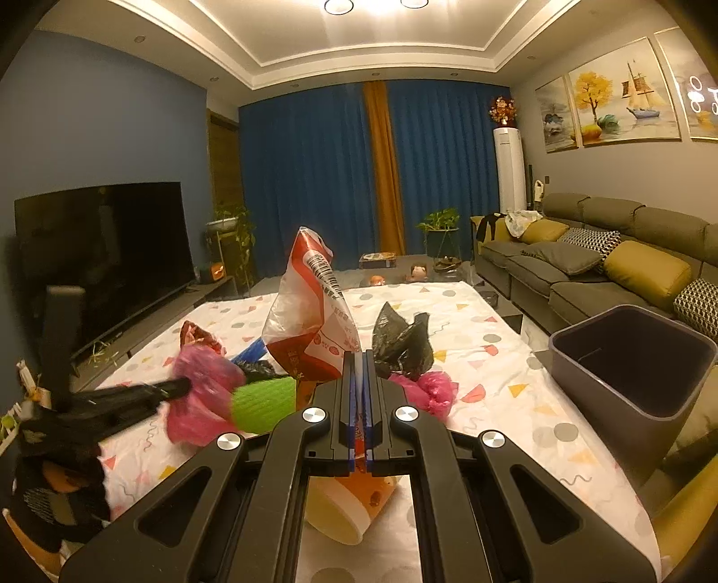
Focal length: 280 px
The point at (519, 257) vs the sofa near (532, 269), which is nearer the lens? the sofa near (532, 269)
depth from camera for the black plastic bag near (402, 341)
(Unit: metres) approximately 0.275 m
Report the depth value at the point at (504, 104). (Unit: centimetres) approximately 243.4 cm
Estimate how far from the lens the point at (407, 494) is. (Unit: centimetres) approximately 19.1 cm
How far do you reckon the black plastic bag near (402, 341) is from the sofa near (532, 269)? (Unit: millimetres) approximately 1699 mm
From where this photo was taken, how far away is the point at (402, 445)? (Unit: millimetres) approximately 71 mm
